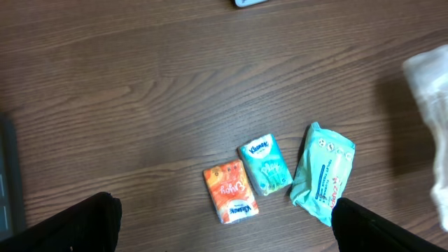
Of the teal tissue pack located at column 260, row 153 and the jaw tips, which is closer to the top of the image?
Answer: the teal tissue pack located at column 260, row 153
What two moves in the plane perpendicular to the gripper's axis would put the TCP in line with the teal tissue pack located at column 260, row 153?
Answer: 1.9 inches to the right, then 3.7 inches down
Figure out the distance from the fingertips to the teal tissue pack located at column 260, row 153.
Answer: 8.4 inches
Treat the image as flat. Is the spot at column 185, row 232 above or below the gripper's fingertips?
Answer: below
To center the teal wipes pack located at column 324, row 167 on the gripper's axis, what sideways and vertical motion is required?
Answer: 5.4 inches to the right, then 4.6 inches down
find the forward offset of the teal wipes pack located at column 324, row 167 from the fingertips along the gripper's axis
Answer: 7.3 inches
